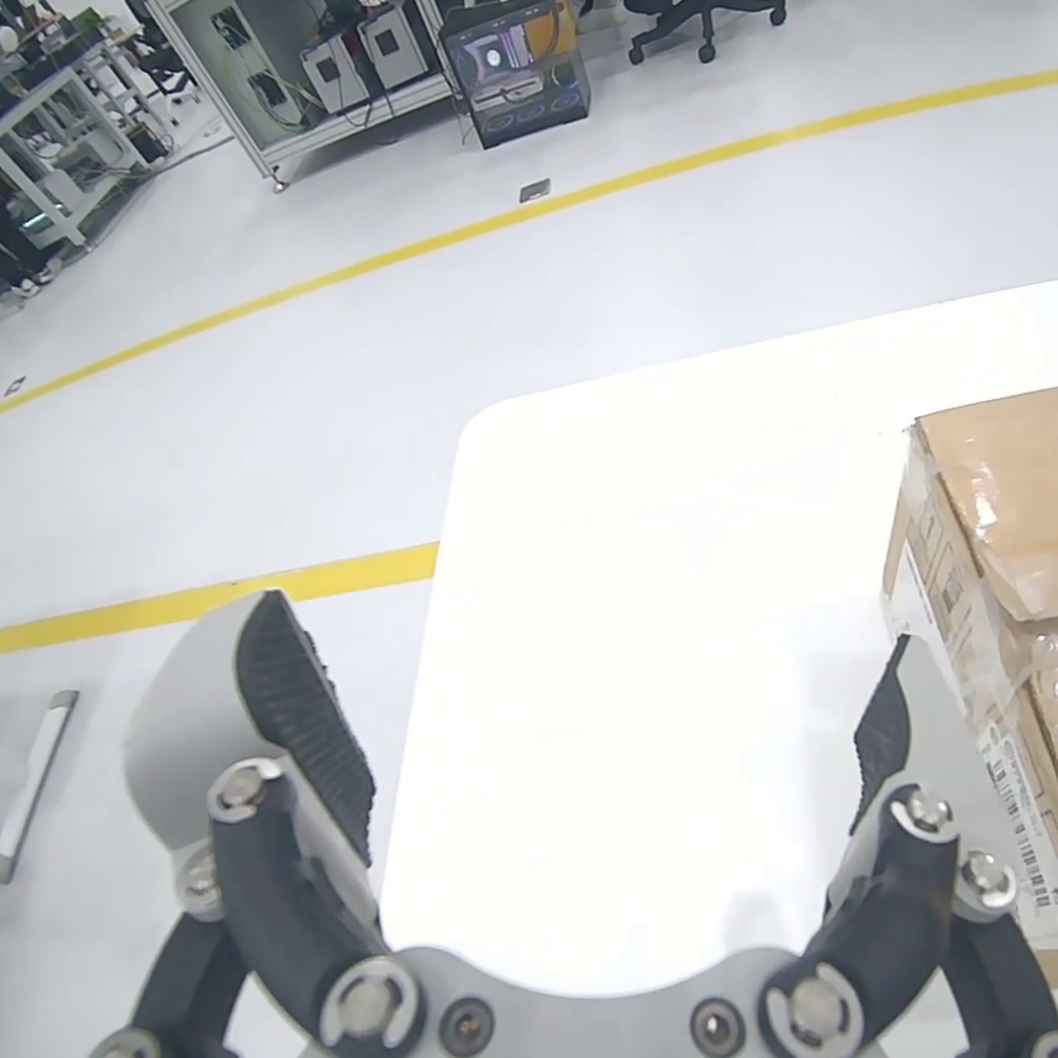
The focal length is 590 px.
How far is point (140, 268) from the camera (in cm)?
286.1
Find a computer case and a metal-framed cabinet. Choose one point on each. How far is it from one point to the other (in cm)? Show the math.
Computer case: pixel (520, 74), depth ≈ 217.6 cm
Metal-framed cabinet: pixel (310, 54), depth ≈ 237.9 cm
Offset across the image ≈ 100.6 cm
Depth offset = 237.9 − 217.6 = 20.3 cm
Distance = √(offset across the image² + depth offset²) = √(100.6² + 20.3²) = 102.6 cm
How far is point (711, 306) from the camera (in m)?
1.520
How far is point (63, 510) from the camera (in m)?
1.963
